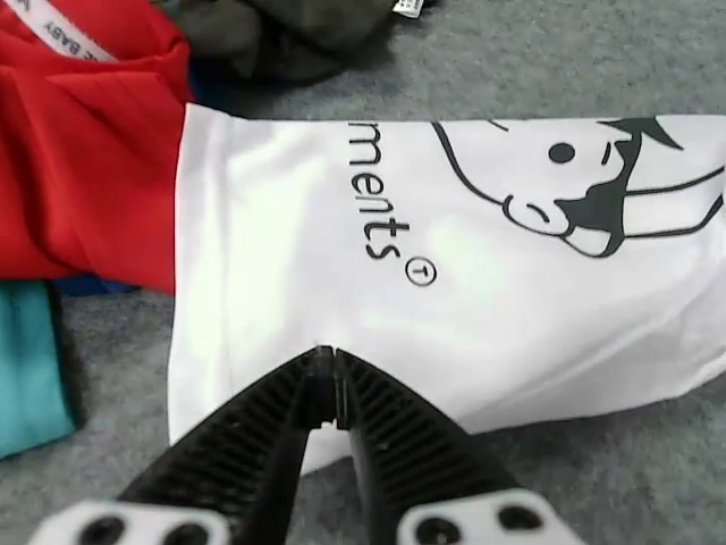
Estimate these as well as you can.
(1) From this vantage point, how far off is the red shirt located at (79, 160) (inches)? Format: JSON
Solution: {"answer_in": 6.3}
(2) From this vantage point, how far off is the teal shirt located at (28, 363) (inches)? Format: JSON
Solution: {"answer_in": 6.3}
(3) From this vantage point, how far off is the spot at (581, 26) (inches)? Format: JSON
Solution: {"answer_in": 11.0}
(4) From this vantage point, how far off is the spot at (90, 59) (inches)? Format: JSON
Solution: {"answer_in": 6.7}
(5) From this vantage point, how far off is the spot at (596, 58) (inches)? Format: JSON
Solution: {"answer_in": 10.5}
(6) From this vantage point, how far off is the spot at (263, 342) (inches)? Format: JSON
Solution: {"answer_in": 6.5}
